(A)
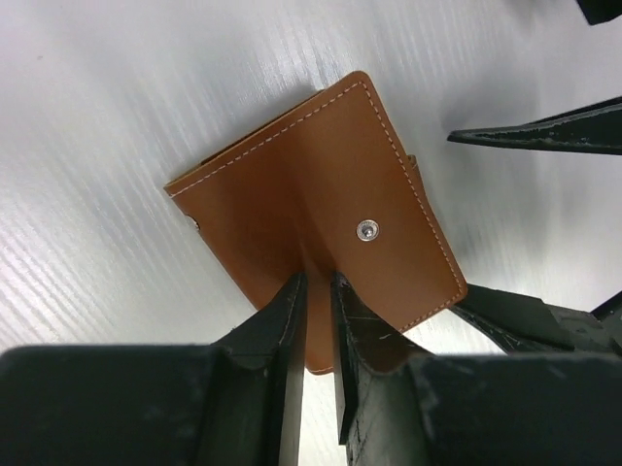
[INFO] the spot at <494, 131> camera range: 15.3 centimetres.
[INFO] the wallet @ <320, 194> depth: 14.0 centimetres.
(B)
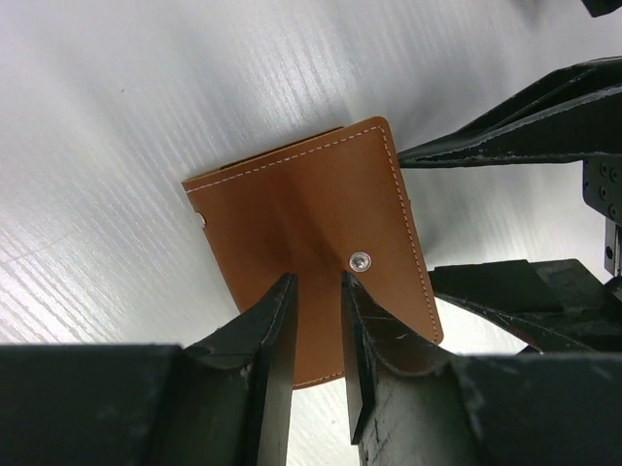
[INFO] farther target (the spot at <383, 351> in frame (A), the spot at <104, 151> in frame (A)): The spot at <104, 151> in frame (A).
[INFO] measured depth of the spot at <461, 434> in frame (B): 3.0 centimetres.
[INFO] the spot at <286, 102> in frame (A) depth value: 14.6 centimetres.
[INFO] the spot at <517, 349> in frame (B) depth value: 25.3 centimetres.
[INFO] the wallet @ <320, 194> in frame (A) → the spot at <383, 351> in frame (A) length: 7.7 centimetres.
